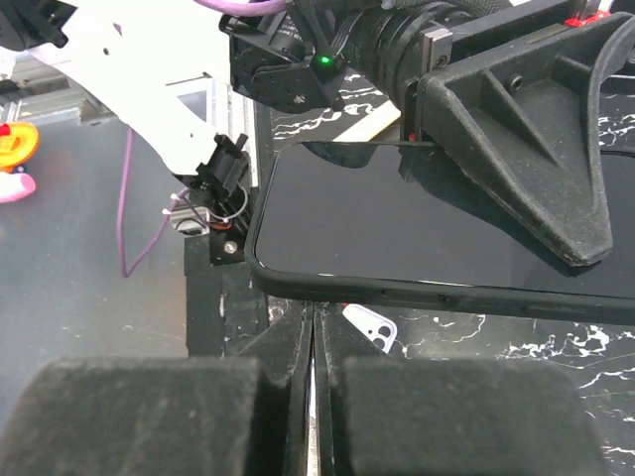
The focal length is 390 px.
How far from the camera would you say pixel (33, 192) is (centimetres)? Write numbers in words. Seventy-one centimetres
Give me the range from the camera to pixel (442, 149). In centimetres, please. Write numbers in words. Fifteen centimetres
How far from the camera would you say pixel (447, 193) is (centimetres)? Write numbers in words. Fourteen centimetres
From where the camera stands, is pixel (292, 69) or pixel (38, 128) closer? Pixel (292, 69)
Camera-to-pixel (304, 166) range (centimetres)? Write numbers in words. Fifteen centimetres
Estimate the camera's range to pixel (246, 219). In centimetres, please. Write numbers in words. Sixty-one centimetres
